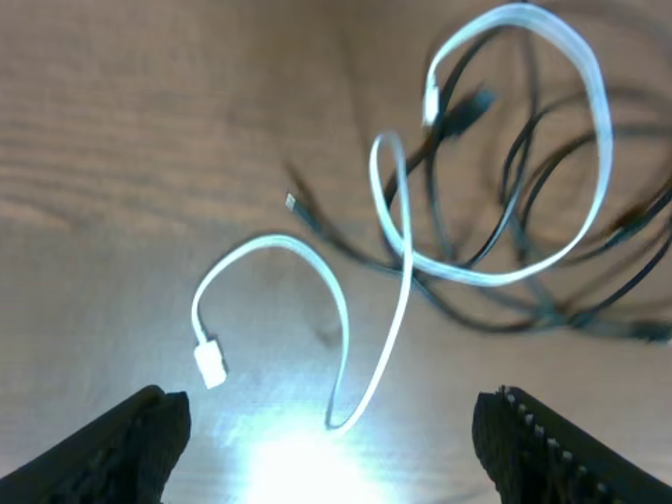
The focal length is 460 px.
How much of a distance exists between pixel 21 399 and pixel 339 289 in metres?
0.21

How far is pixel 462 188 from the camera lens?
30.9cm

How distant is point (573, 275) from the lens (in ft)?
1.07

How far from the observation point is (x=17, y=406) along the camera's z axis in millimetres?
280

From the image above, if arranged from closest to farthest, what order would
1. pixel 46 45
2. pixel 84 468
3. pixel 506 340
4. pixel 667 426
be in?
pixel 84 468, pixel 46 45, pixel 506 340, pixel 667 426

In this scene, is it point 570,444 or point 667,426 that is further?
point 667,426

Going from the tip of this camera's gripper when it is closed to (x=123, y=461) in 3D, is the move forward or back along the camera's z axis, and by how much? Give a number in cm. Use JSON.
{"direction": "back", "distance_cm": 1.9}

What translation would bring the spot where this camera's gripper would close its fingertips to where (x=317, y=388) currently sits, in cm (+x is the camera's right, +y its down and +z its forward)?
(-1.1, 5.8, 21.0)

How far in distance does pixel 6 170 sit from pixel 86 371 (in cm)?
13.2

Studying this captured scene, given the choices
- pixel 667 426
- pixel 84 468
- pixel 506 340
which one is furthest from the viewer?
pixel 667 426

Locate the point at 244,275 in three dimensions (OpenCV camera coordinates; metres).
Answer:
(-0.059, 0.015, 0.293)

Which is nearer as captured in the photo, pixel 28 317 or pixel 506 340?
pixel 28 317

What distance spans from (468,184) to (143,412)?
0.27 m

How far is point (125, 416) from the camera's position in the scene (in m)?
0.08

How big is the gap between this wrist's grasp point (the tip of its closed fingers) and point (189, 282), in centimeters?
21.5

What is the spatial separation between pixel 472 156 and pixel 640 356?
0.20 meters

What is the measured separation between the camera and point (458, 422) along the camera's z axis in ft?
1.05

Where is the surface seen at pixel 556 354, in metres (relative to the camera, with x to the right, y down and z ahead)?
(0.159, 0.074, 0.328)

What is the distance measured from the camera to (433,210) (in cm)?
30.7

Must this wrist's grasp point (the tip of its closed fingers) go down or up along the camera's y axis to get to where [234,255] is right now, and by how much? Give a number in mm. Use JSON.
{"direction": "up", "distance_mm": 32}

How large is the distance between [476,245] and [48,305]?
0.28 m

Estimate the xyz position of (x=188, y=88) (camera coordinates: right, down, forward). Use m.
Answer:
(-0.092, -0.101, 0.281)

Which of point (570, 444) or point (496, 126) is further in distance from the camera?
point (496, 126)

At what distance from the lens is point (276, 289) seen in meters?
0.30

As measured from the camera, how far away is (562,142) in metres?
0.32

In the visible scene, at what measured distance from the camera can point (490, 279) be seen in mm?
317

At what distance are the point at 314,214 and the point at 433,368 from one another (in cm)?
13.4
